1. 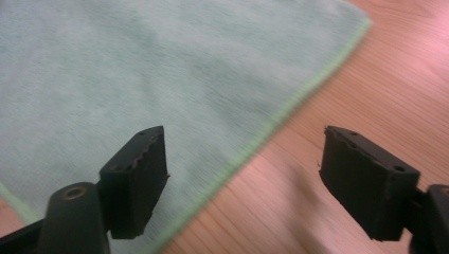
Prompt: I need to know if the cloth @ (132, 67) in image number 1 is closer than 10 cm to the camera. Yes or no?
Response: no

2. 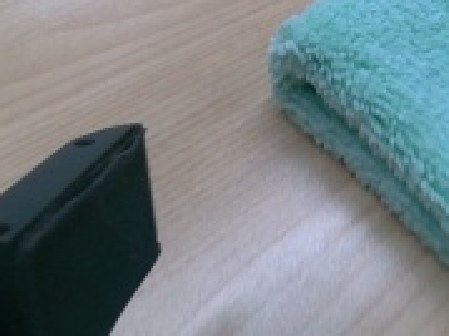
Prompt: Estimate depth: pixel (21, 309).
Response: 7.1 cm

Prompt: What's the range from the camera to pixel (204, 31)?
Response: 19.1 cm

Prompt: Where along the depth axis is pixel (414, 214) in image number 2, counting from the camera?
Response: 14.1 cm

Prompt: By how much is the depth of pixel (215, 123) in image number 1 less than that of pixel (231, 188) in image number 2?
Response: 2.5 cm

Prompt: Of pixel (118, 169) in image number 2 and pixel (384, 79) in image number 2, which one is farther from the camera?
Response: pixel (384, 79) in image number 2

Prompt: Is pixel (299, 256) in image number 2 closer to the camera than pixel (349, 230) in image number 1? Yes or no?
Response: no

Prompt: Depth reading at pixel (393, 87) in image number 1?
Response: 14.4 cm

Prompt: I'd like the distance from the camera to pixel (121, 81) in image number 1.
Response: 15.2 cm

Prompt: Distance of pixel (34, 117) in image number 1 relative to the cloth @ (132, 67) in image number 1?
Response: 6.7 cm

